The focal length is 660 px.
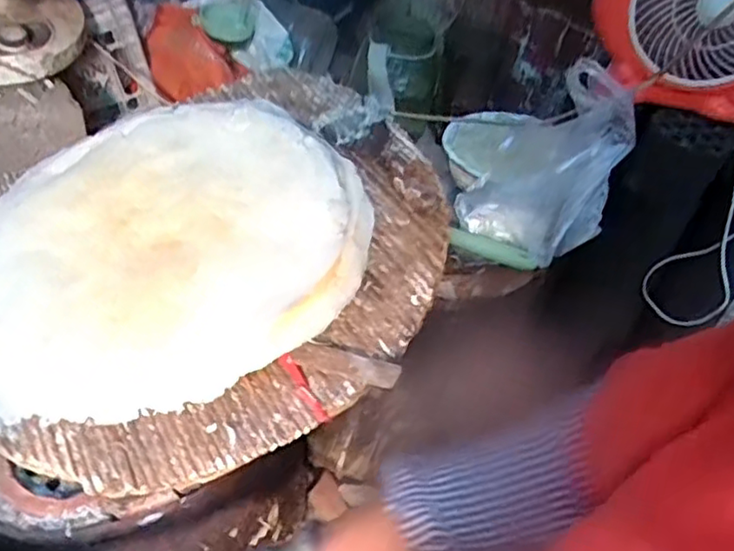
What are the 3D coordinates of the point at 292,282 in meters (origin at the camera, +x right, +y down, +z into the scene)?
(-0.068, 0.007, 0.598)

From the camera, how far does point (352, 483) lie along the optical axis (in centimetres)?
96.5

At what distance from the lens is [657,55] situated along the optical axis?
0.829 metres

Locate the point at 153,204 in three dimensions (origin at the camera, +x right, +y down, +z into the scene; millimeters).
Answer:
(-218, -72, 668)

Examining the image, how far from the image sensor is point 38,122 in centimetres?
85.2

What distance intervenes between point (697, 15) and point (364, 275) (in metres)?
0.524

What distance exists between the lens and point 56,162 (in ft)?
2.447

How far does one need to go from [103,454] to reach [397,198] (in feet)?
1.206

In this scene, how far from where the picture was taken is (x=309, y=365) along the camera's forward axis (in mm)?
561

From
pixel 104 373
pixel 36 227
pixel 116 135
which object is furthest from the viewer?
pixel 116 135

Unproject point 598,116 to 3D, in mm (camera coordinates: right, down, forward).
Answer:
(236, -162, 674)

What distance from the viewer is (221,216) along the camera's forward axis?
2.119 ft

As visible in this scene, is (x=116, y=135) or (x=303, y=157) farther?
(x=116, y=135)

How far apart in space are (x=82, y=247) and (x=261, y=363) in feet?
0.732

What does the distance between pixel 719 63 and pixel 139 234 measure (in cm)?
73.3

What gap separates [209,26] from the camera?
1068 mm

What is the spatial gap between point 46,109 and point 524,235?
630 mm

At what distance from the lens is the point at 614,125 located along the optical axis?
2.157 ft

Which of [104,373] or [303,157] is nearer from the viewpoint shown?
[104,373]

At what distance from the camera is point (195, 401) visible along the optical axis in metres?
0.554

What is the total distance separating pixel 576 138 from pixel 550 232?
0.101 m

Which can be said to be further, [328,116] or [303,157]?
[328,116]

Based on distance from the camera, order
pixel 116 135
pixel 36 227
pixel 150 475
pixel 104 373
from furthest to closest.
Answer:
pixel 116 135 → pixel 36 227 → pixel 104 373 → pixel 150 475
